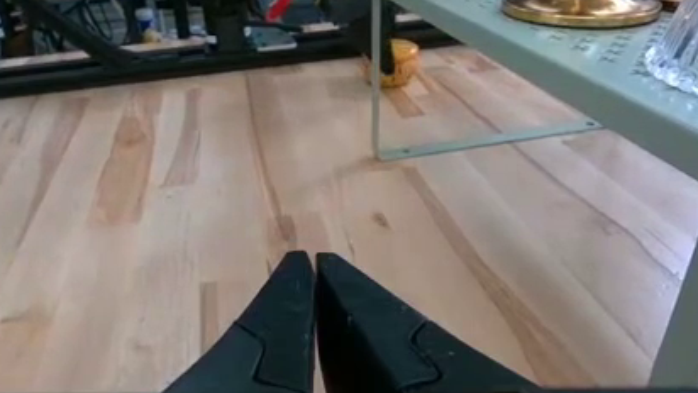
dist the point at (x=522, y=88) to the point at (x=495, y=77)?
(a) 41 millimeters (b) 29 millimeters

a

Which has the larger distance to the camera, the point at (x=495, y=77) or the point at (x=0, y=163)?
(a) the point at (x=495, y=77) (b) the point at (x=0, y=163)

a

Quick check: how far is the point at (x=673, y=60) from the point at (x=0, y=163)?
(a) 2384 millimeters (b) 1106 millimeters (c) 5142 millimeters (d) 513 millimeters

d

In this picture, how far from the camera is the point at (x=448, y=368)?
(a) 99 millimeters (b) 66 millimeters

b

